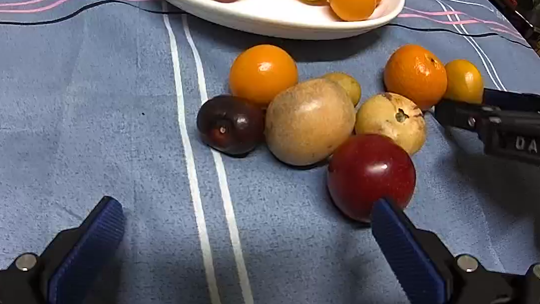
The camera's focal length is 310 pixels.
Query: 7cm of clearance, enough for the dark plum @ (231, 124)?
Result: yes
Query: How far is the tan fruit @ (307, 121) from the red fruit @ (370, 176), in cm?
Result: ~3.5cm
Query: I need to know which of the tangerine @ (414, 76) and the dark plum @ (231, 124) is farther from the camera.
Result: the tangerine
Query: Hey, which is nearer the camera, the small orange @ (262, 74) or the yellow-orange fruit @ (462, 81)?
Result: the small orange
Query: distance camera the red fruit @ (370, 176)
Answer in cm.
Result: ~11.2cm
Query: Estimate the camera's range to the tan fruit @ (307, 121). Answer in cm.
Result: ~12.8cm
